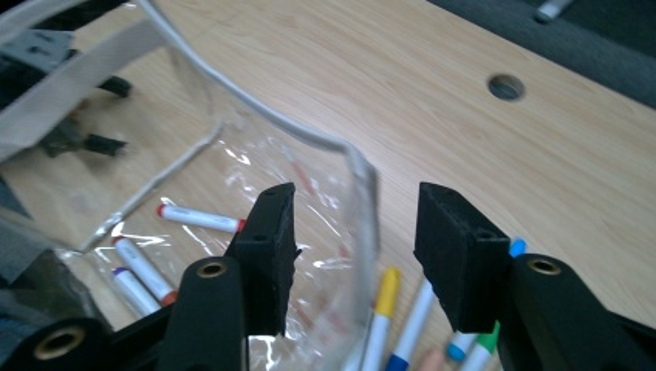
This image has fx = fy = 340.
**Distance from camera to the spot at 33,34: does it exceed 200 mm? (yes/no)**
Yes.

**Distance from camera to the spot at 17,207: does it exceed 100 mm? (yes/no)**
Yes.

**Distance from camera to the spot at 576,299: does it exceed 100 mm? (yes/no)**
No.

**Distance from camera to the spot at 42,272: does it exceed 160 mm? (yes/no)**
Yes.

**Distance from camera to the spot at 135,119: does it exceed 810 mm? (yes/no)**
No.

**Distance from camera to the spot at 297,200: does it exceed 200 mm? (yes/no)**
Yes.

